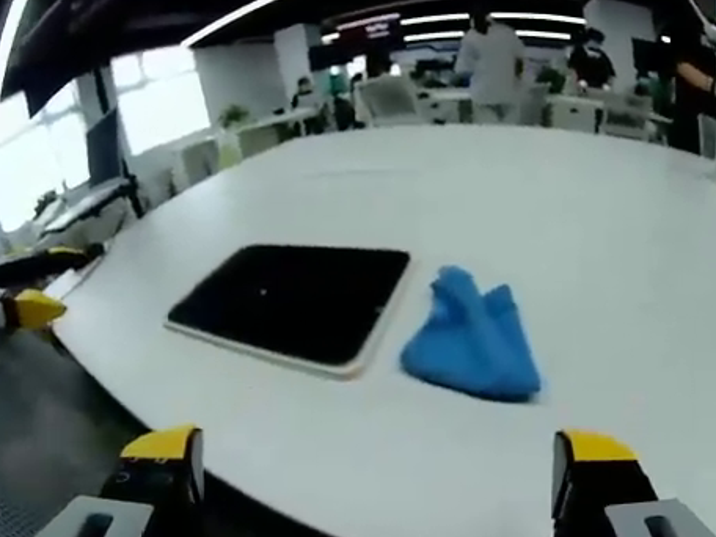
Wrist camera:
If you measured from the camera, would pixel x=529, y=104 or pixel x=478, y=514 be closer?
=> It's pixel x=478, y=514.
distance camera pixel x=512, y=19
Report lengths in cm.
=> Pixel x=512, y=19 sits about 449.9 cm away.
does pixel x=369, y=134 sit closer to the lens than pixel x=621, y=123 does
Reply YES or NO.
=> YES
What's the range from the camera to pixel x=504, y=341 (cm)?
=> Around 20.4 cm.
